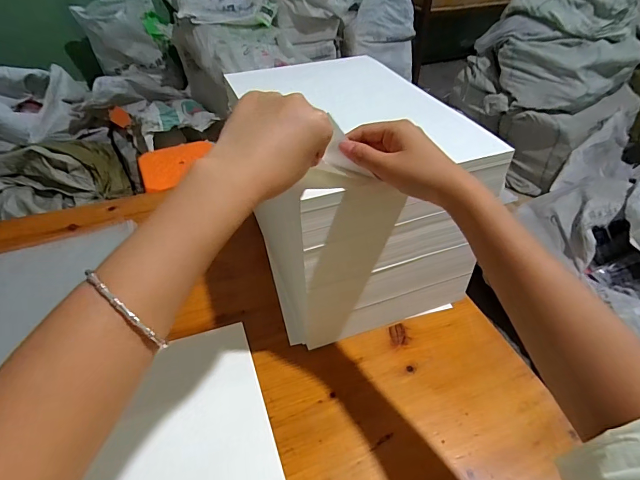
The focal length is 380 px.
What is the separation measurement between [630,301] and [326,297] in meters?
1.03

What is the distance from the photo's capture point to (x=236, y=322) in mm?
578

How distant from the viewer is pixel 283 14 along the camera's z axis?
2.02 m

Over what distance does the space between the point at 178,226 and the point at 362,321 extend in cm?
39.2

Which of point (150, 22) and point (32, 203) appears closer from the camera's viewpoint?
point (32, 203)

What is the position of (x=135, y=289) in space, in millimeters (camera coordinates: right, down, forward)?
(-99, 27, 202)

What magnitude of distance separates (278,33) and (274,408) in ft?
6.50

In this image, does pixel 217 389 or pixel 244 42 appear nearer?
pixel 217 389

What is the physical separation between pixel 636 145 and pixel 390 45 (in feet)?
4.99

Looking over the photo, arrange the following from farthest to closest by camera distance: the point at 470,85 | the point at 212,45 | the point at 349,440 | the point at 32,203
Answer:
1. the point at 470,85
2. the point at 212,45
3. the point at 32,203
4. the point at 349,440

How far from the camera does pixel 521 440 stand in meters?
0.46

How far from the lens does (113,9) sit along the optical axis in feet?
6.44

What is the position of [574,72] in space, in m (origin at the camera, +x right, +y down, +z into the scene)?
(1.053, -0.693, 1.560)

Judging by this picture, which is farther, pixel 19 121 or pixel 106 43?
pixel 106 43

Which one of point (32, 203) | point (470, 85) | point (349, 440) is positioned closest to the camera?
point (349, 440)

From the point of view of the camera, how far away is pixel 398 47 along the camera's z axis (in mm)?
2487

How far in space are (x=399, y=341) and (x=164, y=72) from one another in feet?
7.62

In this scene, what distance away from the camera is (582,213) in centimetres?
126.4

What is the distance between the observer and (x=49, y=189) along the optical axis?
1.60m

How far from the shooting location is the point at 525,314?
0.29 meters

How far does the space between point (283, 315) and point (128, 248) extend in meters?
0.40

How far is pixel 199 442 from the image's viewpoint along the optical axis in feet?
1.47

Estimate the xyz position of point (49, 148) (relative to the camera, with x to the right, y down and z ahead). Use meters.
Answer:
(-1.114, -0.377, 1.555)
